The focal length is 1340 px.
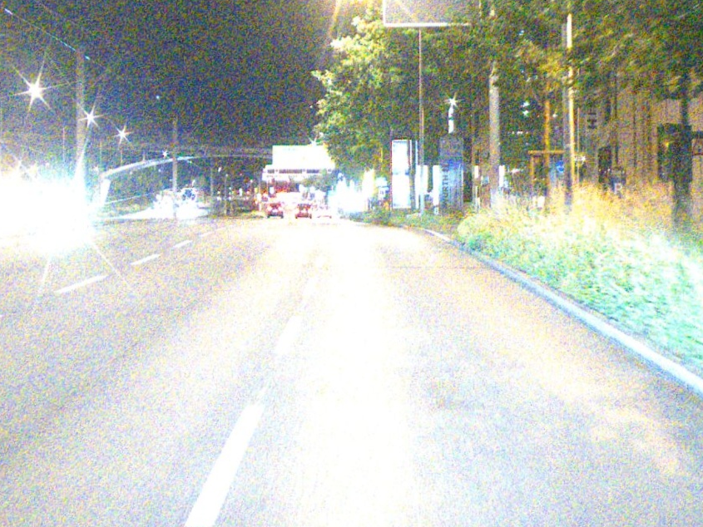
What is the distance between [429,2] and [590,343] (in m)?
20.6

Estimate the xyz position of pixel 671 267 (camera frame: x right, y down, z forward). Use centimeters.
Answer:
(314, 3, 1305)

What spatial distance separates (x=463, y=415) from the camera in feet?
29.3

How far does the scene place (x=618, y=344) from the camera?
1279cm

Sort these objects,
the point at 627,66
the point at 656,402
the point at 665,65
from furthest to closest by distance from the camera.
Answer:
the point at 627,66 > the point at 665,65 > the point at 656,402

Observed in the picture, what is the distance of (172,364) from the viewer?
11.4 meters

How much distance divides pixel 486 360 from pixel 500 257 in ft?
42.3

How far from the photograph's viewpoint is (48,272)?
2183 cm

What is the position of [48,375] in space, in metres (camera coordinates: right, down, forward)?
(-2.35, 0.82, 10.66)

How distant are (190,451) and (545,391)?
327 centimetres

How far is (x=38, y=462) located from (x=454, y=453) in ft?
7.42

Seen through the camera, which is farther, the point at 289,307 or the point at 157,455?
the point at 289,307

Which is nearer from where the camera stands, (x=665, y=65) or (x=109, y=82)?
(x=665, y=65)

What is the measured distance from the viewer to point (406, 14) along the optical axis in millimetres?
32484

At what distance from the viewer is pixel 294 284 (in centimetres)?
2003

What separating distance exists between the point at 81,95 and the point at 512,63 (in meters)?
32.9

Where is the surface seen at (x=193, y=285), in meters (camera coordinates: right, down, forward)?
(-2.31, 0.30, 19.82)

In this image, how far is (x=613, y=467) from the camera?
7337 millimetres

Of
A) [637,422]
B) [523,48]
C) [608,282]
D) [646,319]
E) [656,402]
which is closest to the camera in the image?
[637,422]

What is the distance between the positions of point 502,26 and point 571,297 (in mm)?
11907

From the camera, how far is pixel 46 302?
54.3 feet

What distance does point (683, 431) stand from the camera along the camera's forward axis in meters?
8.31

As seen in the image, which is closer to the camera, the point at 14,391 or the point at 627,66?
the point at 14,391
